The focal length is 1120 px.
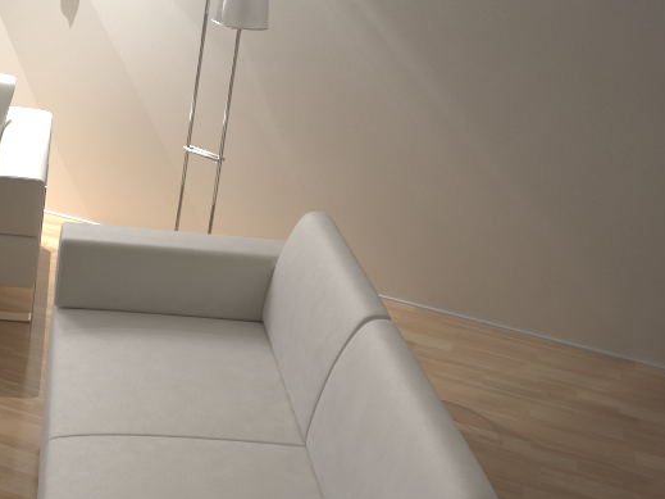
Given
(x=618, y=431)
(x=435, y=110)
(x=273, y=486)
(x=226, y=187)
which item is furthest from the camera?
(x=226, y=187)

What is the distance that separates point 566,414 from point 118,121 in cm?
216

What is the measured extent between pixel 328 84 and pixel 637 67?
118cm

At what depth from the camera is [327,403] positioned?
2616mm

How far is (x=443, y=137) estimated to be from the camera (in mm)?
4465

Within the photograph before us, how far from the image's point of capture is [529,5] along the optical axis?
4.24m

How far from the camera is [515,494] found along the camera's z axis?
3.49 meters

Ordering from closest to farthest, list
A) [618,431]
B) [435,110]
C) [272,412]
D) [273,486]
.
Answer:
[273,486]
[272,412]
[618,431]
[435,110]

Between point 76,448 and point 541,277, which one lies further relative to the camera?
point 541,277

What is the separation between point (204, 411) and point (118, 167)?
7.39ft

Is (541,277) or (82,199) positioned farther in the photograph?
(82,199)

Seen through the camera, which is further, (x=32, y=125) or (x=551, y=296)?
(x=551, y=296)

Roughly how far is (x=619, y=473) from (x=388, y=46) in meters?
1.77

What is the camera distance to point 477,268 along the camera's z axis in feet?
15.1

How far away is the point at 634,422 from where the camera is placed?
4076 mm

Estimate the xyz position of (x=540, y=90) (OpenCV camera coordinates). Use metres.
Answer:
(0.79, -0.61, 4.33)

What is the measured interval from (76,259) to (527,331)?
211cm

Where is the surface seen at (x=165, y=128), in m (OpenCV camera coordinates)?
(-0.71, -0.51, 4.71)

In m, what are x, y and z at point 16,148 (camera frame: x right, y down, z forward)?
(-1.11, -0.35, 3.86)

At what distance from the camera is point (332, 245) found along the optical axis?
119 inches

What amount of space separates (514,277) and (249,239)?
152cm

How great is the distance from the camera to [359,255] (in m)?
4.69

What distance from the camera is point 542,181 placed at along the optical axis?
14.5 feet
